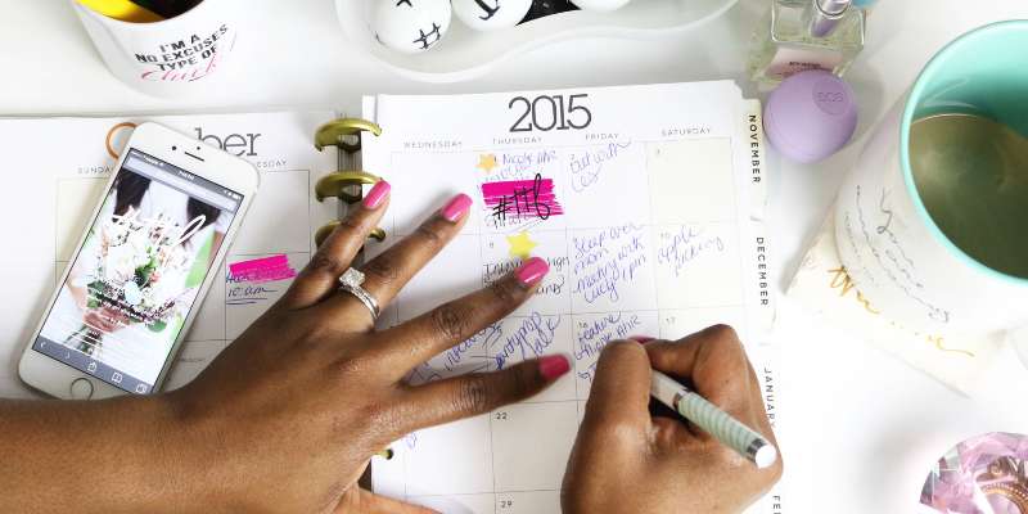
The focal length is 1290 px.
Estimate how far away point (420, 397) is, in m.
0.57
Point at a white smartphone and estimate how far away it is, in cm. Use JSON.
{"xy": [139, 267], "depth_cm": 60.7}
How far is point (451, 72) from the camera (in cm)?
61.6
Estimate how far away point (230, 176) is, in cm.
61.1
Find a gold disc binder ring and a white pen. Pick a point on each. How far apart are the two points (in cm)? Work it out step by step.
Gold disc binder ring: pixel (334, 224), depth: about 60.0 cm
White pen: pixel (713, 420), depth: about 50.6 cm
Offset in the image plane: about 18.0 cm
Depth offset = 60.0 - 50.6 = 9.4 cm
Total distance = sqrt(offset in the image plane^2 + depth offset^2) = sqrt(18.0^2 + 9.4^2) = 20.3 cm
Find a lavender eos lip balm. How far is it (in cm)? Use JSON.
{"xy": [811, 116], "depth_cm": 59.4}
